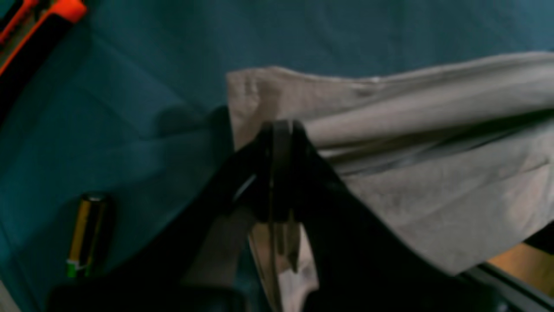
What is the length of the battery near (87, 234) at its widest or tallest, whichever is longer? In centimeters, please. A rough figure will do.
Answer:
about 5 cm
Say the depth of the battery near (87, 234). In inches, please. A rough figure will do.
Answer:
about 5 in
